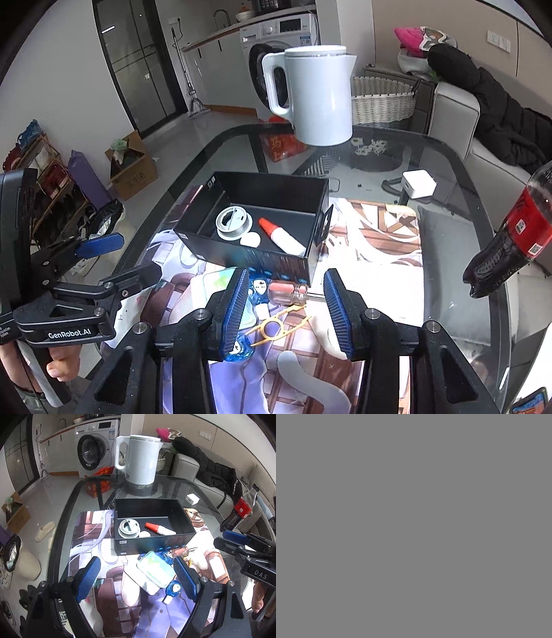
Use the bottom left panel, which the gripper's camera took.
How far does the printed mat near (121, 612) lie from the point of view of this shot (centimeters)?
16.1 cm.
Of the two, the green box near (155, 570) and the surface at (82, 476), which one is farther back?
The surface at (82, 476).
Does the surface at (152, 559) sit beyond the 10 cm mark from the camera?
Yep.
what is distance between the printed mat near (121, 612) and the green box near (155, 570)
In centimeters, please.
11.5 cm.
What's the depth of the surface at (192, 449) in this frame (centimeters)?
73.7 cm.
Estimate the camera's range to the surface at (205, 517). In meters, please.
0.364 m.
